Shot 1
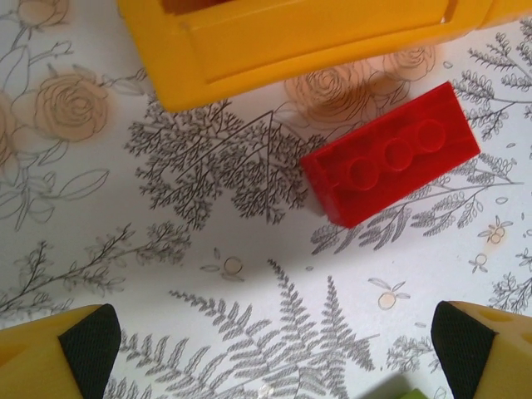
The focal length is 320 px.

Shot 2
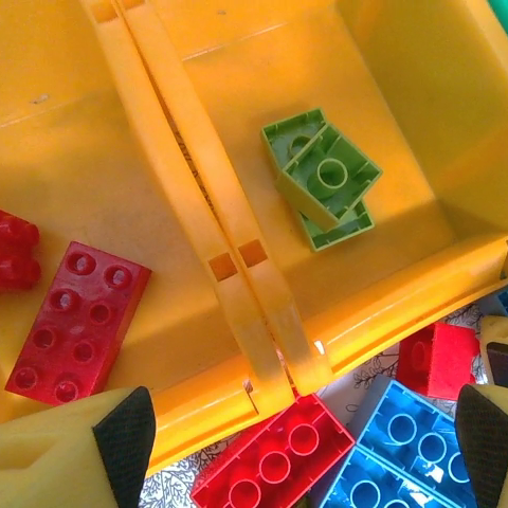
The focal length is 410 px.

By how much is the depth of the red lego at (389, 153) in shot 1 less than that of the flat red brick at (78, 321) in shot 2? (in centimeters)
4.2 centimeters.
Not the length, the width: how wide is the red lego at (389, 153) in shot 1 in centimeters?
3.1 centimeters.
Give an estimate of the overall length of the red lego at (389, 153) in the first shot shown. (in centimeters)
6.6 centimeters.
